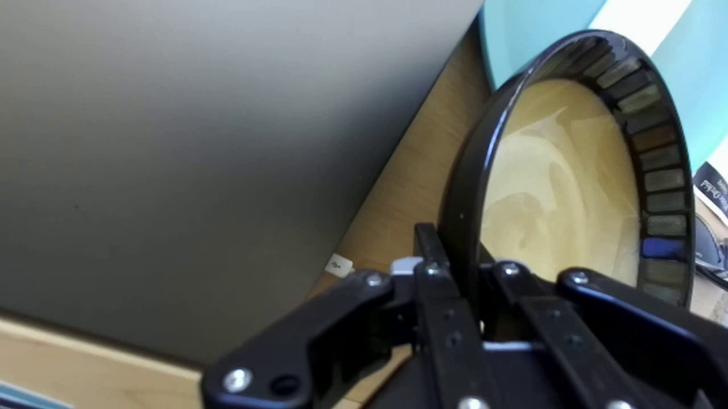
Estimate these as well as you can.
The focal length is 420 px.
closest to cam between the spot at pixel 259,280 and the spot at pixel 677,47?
Pretty sure it's the spot at pixel 259,280.

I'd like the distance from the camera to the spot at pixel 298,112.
That's 7.6 inches.

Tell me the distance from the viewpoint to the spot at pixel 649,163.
Looks like 8.8 inches.

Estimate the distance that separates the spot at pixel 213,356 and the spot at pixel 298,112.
I get 5.0 inches.

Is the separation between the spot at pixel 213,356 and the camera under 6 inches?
No.

